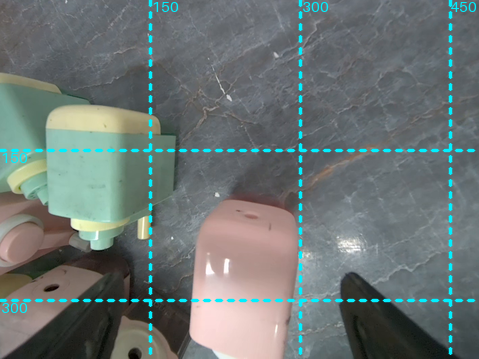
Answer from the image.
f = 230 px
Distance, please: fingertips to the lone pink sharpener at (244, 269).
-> 0.7 inches
